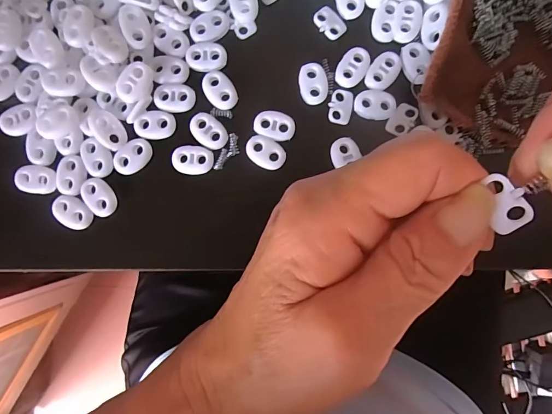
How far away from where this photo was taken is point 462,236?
0.106 m

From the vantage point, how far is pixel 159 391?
5.29 inches

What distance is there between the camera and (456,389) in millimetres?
333

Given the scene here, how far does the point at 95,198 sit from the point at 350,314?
0.528 ft

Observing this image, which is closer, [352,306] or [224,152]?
[352,306]

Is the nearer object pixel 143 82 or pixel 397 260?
pixel 397 260

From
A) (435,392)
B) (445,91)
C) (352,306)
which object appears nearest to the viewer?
(352,306)

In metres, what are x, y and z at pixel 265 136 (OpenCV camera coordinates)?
(-0.006, -0.039, 0.198)

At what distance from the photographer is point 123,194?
20.5 centimetres

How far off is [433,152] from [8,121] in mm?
220

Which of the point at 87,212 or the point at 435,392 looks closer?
the point at 87,212

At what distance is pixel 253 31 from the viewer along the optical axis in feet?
0.674

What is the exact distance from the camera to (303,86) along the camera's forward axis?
0.199m

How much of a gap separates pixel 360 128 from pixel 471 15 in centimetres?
8.3

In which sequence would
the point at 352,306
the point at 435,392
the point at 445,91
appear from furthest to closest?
the point at 435,392 > the point at 445,91 > the point at 352,306

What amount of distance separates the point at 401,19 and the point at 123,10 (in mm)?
151

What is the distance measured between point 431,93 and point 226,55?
0.372 feet

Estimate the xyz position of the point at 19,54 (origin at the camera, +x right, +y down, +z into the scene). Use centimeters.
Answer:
(-14.4, -8.6, 20.3)

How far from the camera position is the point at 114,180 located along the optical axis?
8.01 inches

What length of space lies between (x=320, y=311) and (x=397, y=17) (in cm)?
17.3

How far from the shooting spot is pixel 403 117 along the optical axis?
0.199m

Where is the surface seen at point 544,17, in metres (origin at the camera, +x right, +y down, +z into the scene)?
(0.147, -0.104, 0.197)

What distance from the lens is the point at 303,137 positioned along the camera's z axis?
20.1 cm
